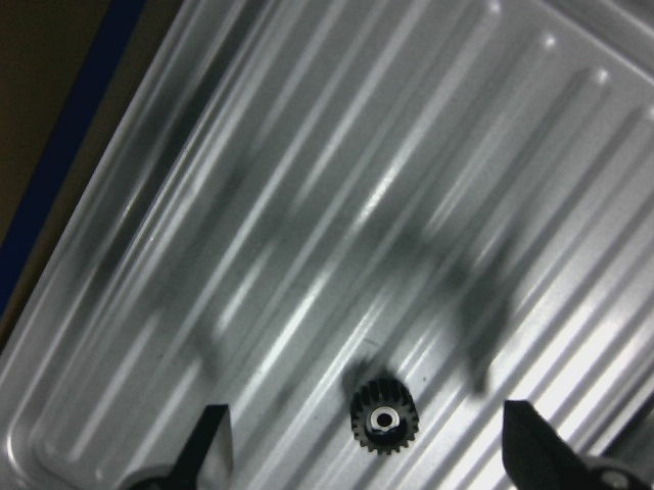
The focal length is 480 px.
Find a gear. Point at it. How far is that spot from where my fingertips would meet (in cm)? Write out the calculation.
Where the fingertips would meet: pixel (363, 416), depth ~ 16.0 cm
Gear: pixel (382, 408), depth ~ 14.9 cm
Ahead = object depth - fingertip depth = 14.9 - 16.0 = -1.1 cm
Right of the fingertips ~ 0.5 cm
Down from the fingertips ~ -0.6 cm
Total distance = sqrt(ahead**2 + right**2 + down**2) = sqrt((-1.1)**2 + 0.5**2 + (-0.6)**2) = 1.3 cm
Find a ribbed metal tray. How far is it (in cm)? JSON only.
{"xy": [341, 193], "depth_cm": 14.8}
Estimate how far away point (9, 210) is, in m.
0.157
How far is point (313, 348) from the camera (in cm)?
15.6
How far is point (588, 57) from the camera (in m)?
0.137
